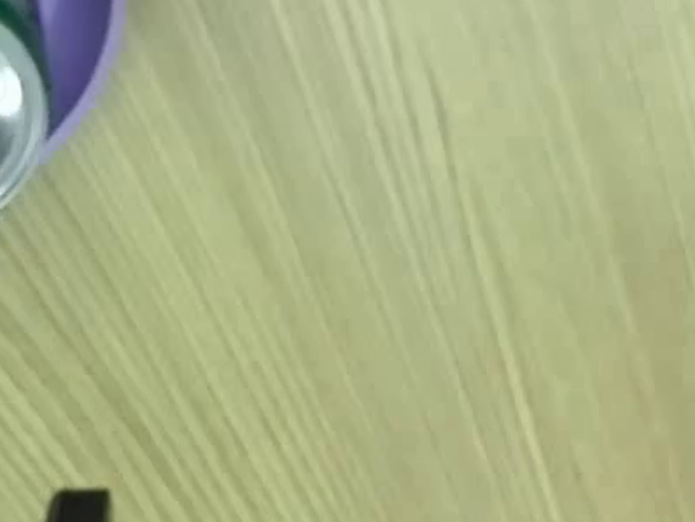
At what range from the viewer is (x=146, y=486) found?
1.485ft

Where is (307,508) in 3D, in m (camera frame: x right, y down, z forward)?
(-0.015, 0.093, 0.474)

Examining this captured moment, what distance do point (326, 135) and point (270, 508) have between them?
0.490 feet

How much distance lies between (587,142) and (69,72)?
164 mm

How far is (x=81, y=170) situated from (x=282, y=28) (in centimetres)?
7.3

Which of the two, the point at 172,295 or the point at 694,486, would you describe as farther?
the point at 694,486

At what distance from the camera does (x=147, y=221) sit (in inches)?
15.78

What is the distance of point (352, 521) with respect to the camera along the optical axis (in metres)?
0.482

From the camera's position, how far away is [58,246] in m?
0.398

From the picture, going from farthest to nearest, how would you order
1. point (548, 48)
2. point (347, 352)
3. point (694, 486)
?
point (694, 486) > point (347, 352) > point (548, 48)

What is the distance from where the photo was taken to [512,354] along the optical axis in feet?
1.495

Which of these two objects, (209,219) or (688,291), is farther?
(688,291)

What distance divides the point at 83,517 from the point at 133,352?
0.285 meters

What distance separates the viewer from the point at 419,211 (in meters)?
0.419

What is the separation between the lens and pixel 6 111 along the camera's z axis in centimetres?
25.7

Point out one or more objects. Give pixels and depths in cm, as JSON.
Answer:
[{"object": "table", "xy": [575, 211], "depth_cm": 43.1}]

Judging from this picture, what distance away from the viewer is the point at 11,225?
39.1cm

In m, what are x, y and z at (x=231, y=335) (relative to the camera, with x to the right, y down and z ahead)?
(-0.039, 0.025, 0.428)
